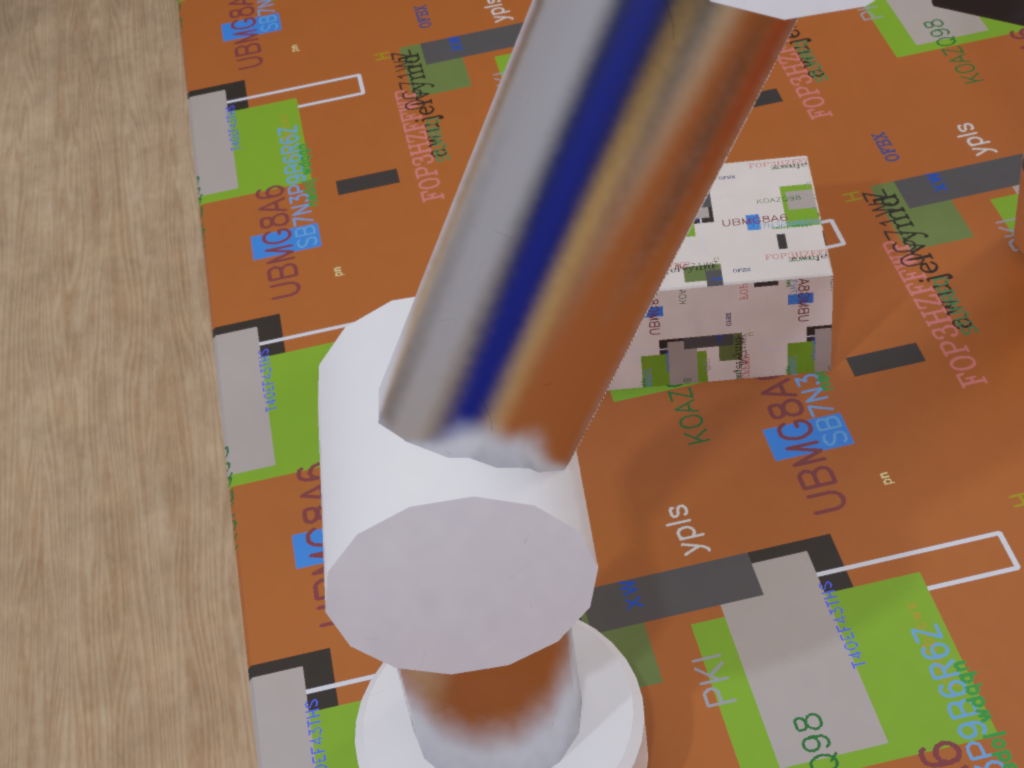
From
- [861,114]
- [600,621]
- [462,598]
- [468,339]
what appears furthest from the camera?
[861,114]

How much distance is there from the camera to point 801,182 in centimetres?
84.8

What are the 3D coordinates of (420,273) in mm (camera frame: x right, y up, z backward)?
(-49, 60, -930)

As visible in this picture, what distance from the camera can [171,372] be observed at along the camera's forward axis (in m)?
2.298

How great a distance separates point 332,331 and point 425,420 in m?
0.382

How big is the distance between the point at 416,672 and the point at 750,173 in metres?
0.353

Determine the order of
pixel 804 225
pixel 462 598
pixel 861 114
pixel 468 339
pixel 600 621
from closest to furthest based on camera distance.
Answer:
pixel 468 339 → pixel 462 598 → pixel 600 621 → pixel 804 225 → pixel 861 114

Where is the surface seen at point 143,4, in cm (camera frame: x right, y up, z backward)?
(-63.6, 65.5, -297.6)

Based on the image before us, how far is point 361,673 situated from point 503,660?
0.595ft

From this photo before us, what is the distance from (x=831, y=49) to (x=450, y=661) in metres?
0.585

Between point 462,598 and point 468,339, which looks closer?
point 468,339

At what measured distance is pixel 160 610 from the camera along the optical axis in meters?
2.007

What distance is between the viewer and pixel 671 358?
83.5 centimetres

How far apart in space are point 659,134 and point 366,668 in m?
0.365

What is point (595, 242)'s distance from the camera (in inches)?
18.71

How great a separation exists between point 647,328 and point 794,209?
0.094 meters

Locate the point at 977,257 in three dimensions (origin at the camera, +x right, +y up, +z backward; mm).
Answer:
(240, 65, -890)

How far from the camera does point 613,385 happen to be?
0.848 metres

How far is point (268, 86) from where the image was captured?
3.526ft

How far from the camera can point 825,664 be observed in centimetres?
72.2

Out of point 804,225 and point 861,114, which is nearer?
point 804,225

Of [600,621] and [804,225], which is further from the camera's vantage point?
[804,225]

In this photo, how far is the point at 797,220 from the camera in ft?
2.717
